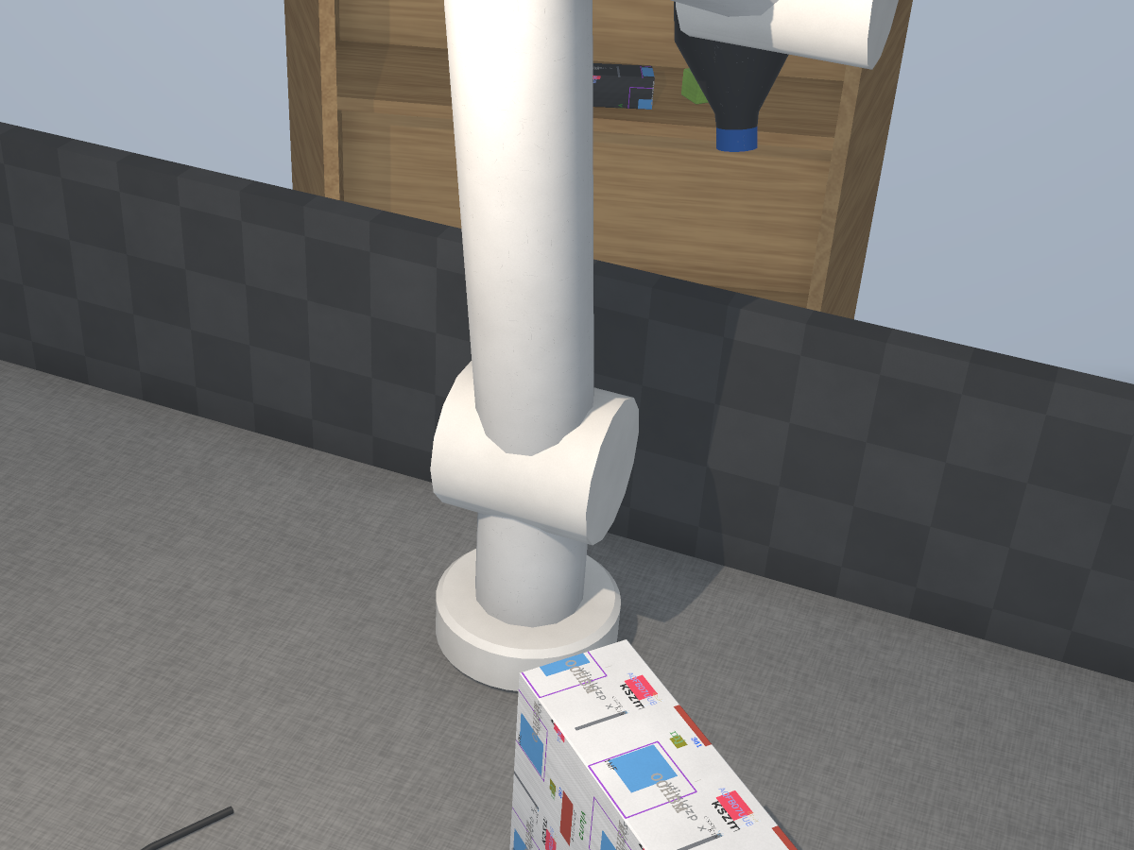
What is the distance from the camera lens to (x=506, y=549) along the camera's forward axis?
90.9cm

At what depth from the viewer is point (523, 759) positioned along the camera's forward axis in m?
0.731

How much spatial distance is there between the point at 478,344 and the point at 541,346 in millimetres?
38

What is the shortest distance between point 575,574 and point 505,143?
1.027 feet

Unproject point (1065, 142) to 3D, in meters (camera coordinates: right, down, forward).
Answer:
(0.926, -0.526, 2.815)

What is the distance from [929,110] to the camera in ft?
9.189

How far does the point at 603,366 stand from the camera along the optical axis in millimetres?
1011

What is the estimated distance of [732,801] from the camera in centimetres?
65.0

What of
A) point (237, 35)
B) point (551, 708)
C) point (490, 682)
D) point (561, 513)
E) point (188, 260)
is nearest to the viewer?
point (551, 708)

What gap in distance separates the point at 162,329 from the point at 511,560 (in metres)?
0.389

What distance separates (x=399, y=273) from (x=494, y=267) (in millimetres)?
274

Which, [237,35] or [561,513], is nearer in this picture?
[561,513]

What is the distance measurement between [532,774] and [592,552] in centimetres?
34.6

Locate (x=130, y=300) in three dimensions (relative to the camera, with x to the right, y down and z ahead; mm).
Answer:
(-328, -94, 1141)

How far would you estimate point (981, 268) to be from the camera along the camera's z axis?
2.968 metres

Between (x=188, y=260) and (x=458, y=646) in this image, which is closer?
(x=458, y=646)

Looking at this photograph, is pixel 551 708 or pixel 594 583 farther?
pixel 594 583

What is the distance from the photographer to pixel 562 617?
94.3 centimetres

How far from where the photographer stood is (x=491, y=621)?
3.082ft

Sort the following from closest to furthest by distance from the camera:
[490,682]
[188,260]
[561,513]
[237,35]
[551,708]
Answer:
[551,708] → [561,513] → [490,682] → [188,260] → [237,35]

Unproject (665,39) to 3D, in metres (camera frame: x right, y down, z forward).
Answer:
(0.121, -0.473, 1.857)

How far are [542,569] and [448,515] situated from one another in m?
0.188

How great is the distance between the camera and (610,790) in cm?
65.2
